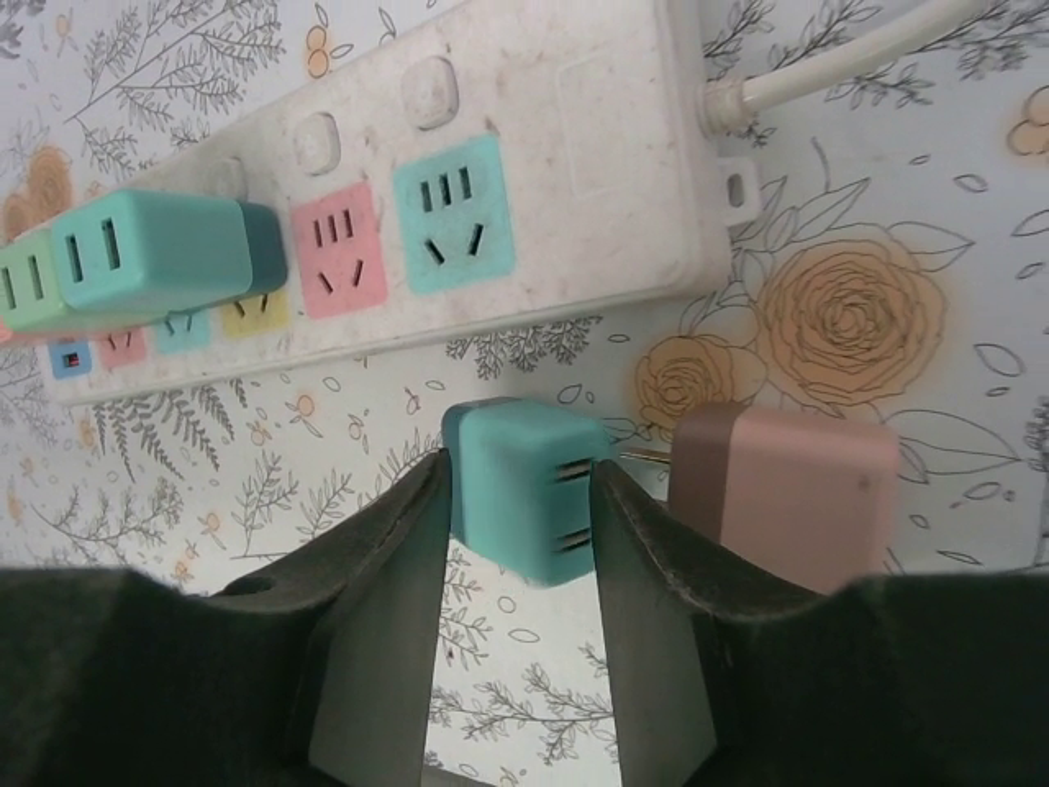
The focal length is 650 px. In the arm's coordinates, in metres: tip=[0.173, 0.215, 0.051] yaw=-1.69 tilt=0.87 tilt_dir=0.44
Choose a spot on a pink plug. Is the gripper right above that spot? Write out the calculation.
Pink plug: at (787, 491)
Spot straight below the gripper: (528, 470)
Gap right in the image ~ 0.055 m
Gap up in the image ~ 0.002 m
Image right, in the arm's axes = (cos(yaw), sin(yaw)) = (cos(-1.69), sin(-1.69)) = (-0.119, -0.993)
Image up, in the arm's axes = (-sin(yaw), cos(yaw)) = (0.993, -0.119)
Move = gap right * image right + gap up * image up = 0.055 * (-0.119, -0.993) + 0.002 * (0.993, -0.119) = (-0.005, -0.055) m
Target = tip + move = (0.173, 0.215) + (-0.005, -0.055) = (0.168, 0.160) m
Distance to move = sqrt((-0.005)**2 + (-0.055)**2) = 0.055 m
Lined up (within 0.02 m)? 0.055 >= 0.02, so no
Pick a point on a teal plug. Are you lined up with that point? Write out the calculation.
Teal plug: at (528, 491)
Spot straight below the gripper: (528, 470)
Gap right in the image ~ 0.000 m
Gap up in the image ~ -0.005 m
Image right, in the arm's axes = (cos(yaw), sin(yaw)) = (cos(-1.69), sin(-1.69)) = (-0.119, -0.993)
Image up, in the arm's axes = (-sin(yaw), cos(yaw)) = (0.993, -0.119)
Move = gap right * image right + gap up * image up = 0.000 * (-0.119, -0.993) + (-0.005) * (0.993, -0.119) = (-0.005, 0.001) m
Target = tip + move = (0.173, 0.215) + (-0.005, 0.001) = (0.168, 0.216) m
Distance to move = sqrt((-0.005)**2 + 0.001**2) = 0.005 m
Lined up (within 0.02 m)? 0.005 < 0.02, so yes
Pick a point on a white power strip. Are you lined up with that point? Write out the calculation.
White power strip: at (494, 179)
Spot straight below the gripper: (528, 470)
Gap right in the image ~ -0.014 m
Gap up in the image ~ 0.068 m
Image right, in the arm's axes = (cos(yaw), sin(yaw)) = (cos(-1.69), sin(-1.69)) = (-0.119, -0.993)
Image up, in the arm's axes = (-sin(yaw), cos(yaw)) = (0.993, -0.119)
Move = gap right * image right + gap up * image up = -0.014 * (-0.119, -0.993) + 0.068 * (0.993, -0.119) = (0.069, 0.006) m
Target = tip + move = (0.173, 0.215) + (0.069, 0.006) = (0.242, 0.221) m
Distance to move = sqrt(0.069**2 + 0.006**2) = 0.069 m
Lined up (within 0.02 m)? 0.069 >= 0.02, so no
